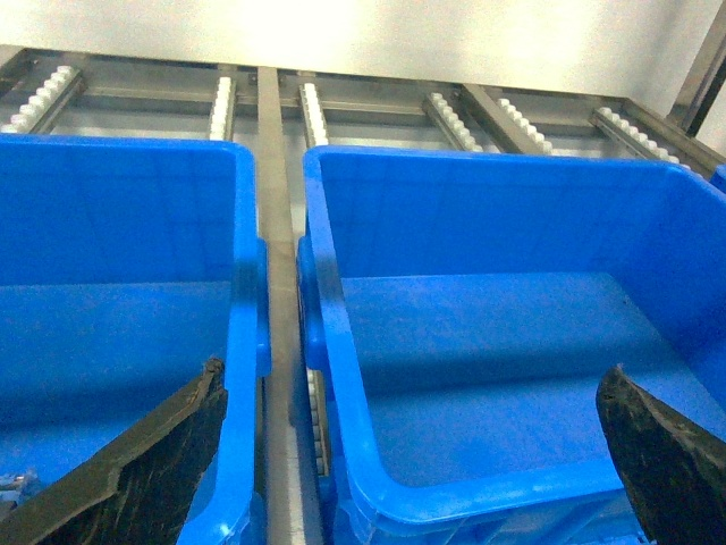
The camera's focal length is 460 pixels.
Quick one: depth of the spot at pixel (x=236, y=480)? About 19.0 centimetres.
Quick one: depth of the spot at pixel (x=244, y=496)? About 18.5 centimetres.
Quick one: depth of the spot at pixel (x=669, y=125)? About 102.2 centimetres.
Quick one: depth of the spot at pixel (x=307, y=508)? About 32.7 centimetres.
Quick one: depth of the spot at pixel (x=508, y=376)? About 46.4 centimetres.
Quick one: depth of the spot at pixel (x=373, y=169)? About 42.8 centimetres.
